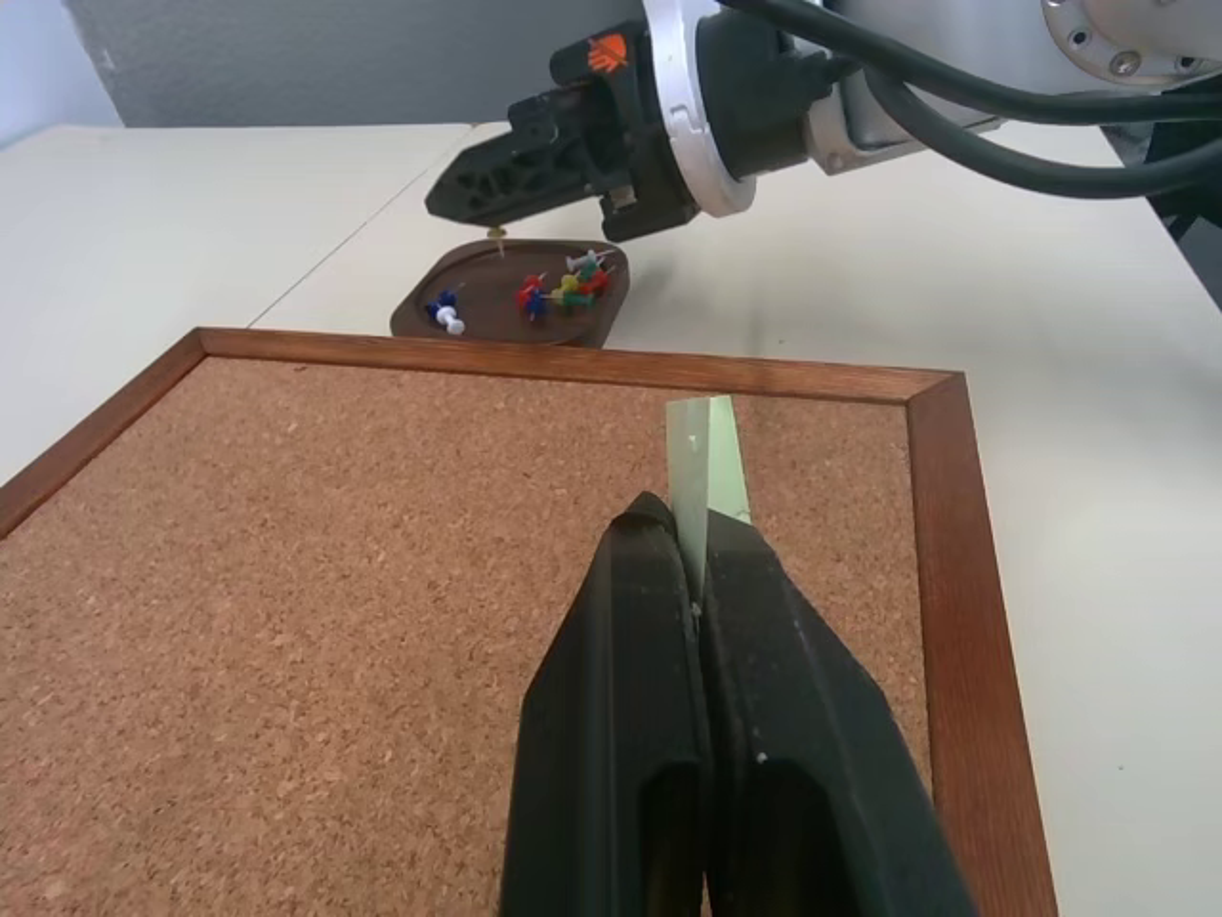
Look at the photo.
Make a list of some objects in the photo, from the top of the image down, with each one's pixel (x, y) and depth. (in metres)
1. brown wooden tray: [485, 279], 0.326 m
2. cork board: [277, 646], 0.181 m

